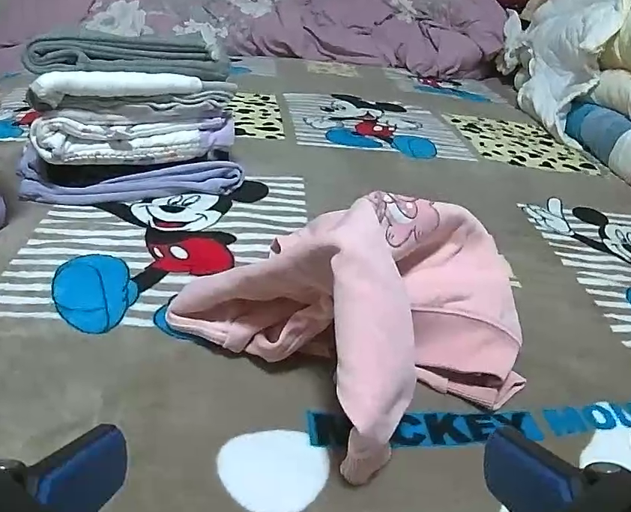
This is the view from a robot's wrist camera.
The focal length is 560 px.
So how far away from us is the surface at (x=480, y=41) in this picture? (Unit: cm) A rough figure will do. I'd say 150 cm.
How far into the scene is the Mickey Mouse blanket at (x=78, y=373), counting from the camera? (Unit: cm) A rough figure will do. Somewhere near 37 cm.
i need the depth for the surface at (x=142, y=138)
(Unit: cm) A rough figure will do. 63 cm.
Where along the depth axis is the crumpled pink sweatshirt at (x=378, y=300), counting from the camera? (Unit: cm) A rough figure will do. Depth: 32 cm.
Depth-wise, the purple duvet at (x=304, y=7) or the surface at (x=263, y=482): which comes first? The nearer one is the surface at (x=263, y=482).
